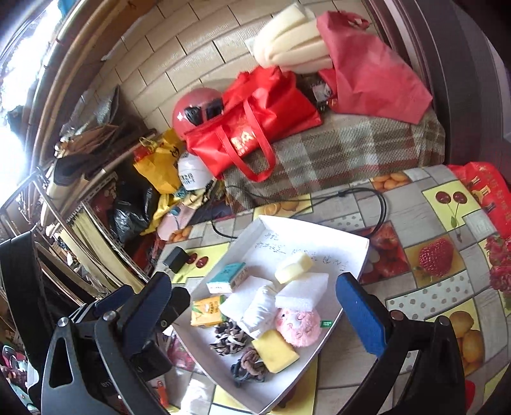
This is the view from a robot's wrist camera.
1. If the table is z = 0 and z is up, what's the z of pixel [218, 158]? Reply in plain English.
Measured up from the table, pixel [218, 158] is at 14.5cm.
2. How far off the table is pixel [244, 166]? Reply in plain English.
Pixel [244, 166] is 9.6cm above the table.
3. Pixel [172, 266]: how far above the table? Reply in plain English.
Relative to the table, the height of pixel [172, 266] is 2.1cm.
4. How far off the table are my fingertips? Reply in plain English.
The fingertips are 19.7cm off the table.
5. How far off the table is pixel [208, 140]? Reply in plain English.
Relative to the table, the height of pixel [208, 140] is 20.2cm.
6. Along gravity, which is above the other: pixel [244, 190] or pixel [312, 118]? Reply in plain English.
Of pixel [244, 190] and pixel [312, 118], pixel [312, 118] is higher.
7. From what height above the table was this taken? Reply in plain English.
The camera is 29.6cm above the table.
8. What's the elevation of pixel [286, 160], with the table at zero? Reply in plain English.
Measured up from the table, pixel [286, 160] is at 6.0cm.
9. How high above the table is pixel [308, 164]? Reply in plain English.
Measured up from the table, pixel [308, 164] is at 3.0cm.
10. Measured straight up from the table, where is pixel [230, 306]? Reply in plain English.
Relative to the table, the height of pixel [230, 306] is 4.7cm.
